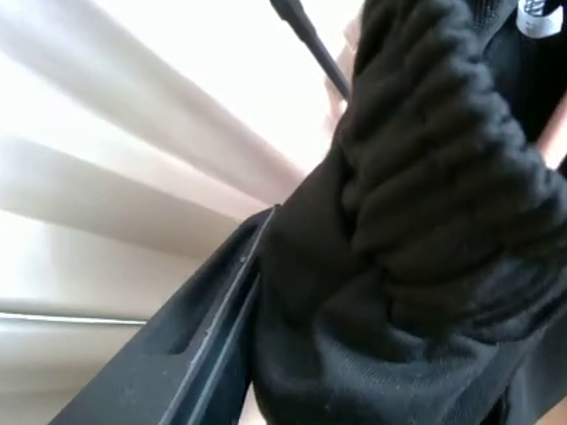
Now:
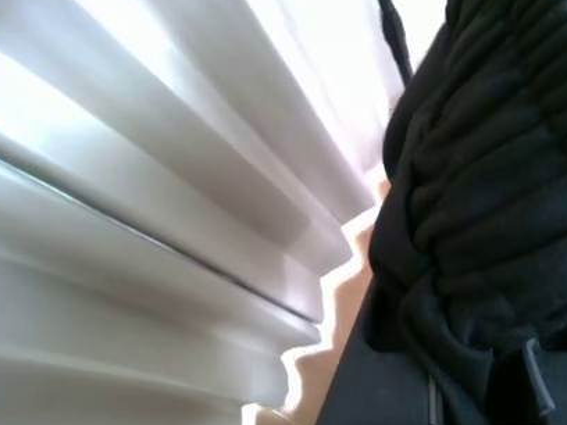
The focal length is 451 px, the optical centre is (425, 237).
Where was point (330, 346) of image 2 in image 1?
hidden
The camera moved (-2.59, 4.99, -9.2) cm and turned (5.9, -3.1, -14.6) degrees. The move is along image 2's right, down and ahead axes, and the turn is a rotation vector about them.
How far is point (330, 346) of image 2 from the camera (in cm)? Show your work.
In image 1: hidden, so can't triangulate
Depth ≈ 132.0 cm
